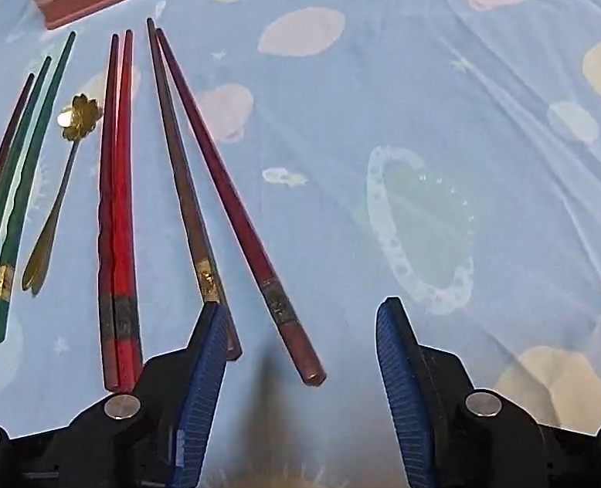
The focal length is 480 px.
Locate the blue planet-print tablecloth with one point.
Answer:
(494, 80)

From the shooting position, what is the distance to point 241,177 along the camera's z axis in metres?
0.202

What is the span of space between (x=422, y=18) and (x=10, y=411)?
27.4 cm

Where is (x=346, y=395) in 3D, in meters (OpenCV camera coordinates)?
(0.014, 0.049, 0.147)

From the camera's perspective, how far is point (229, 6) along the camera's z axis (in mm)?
272

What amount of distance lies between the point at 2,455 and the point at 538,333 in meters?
0.147

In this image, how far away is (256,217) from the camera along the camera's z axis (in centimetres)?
19.0

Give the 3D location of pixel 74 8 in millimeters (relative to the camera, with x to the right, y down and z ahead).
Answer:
(-186, -187, 325)

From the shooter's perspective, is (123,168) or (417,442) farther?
(123,168)

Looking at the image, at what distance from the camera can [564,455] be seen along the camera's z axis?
7.1 cm

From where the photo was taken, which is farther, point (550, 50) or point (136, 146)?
point (136, 146)

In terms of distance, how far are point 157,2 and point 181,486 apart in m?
0.324

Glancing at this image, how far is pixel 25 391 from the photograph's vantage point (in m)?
0.176

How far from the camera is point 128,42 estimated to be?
0.279m

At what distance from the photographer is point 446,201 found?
0.562ft

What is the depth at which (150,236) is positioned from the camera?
19.8 centimetres

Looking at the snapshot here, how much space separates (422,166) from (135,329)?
128 mm

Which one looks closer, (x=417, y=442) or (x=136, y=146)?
(x=417, y=442)
